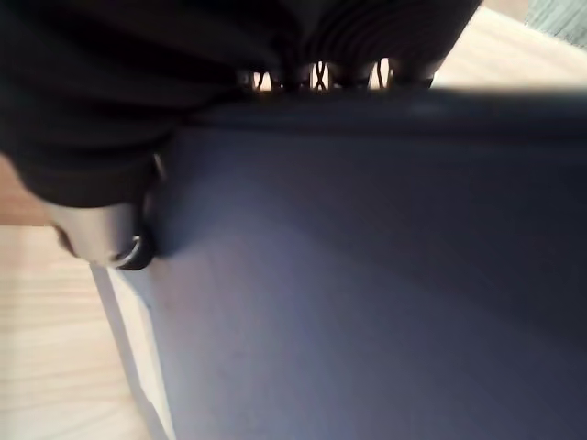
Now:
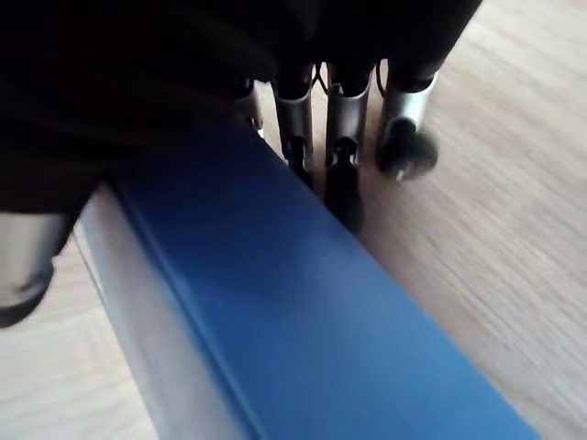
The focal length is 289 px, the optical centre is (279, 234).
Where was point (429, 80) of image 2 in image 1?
on the gripper
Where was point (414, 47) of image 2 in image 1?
on the gripper
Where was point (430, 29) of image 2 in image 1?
on the gripper
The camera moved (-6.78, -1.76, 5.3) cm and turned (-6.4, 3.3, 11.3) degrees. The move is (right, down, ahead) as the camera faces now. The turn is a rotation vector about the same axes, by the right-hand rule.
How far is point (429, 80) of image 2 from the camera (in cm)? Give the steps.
Same point in image 1: it moves with the camera, so can't triangulate
Depth by eye ≈ 10.8 cm
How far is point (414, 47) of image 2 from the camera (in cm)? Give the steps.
Same point in image 1: it moves with the camera, so can't triangulate
Depth by eye ≈ 7.5 cm
